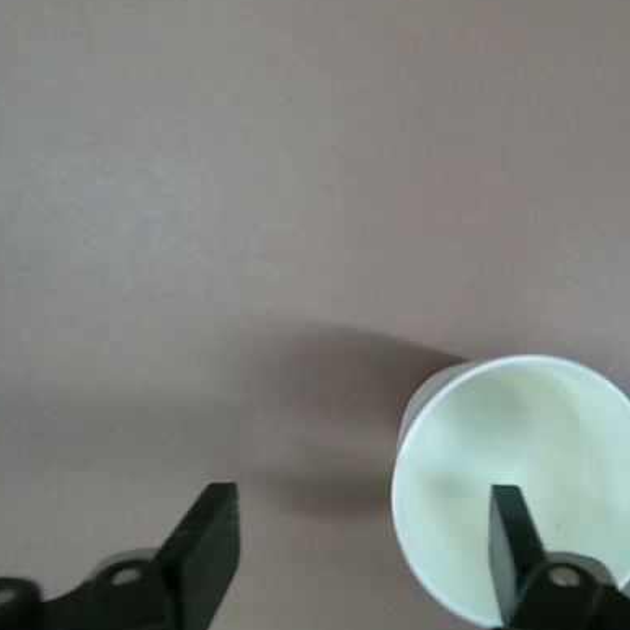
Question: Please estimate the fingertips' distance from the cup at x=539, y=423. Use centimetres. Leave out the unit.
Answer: 8.8

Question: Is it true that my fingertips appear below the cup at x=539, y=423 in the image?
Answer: yes

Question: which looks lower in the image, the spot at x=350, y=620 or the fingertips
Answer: the spot at x=350, y=620

